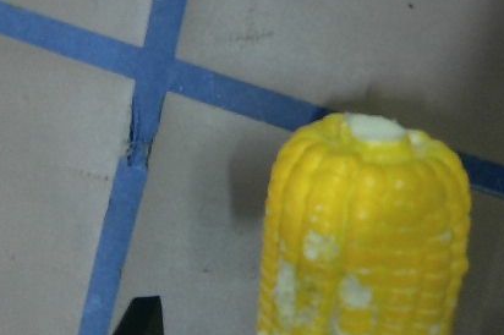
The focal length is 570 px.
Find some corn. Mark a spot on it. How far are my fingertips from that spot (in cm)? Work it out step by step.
Where the fingertips would meet: pixel (331, 308), depth ≈ 16.0 cm
Corn: pixel (366, 213), depth ≈ 11.9 cm
Forward = object depth − fingertip depth = 11.9 − 16.0 = -4.1 cm
Right of the fingertips ≈ 0.4 cm
Down from the fingertips ≈ -3.5 cm
Total distance = √(forward² + right² + down²) = √((-4.1)² + 0.4² + (-3.5)²) = 5.4 cm
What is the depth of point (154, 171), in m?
0.174
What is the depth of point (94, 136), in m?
0.174
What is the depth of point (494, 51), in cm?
15.2
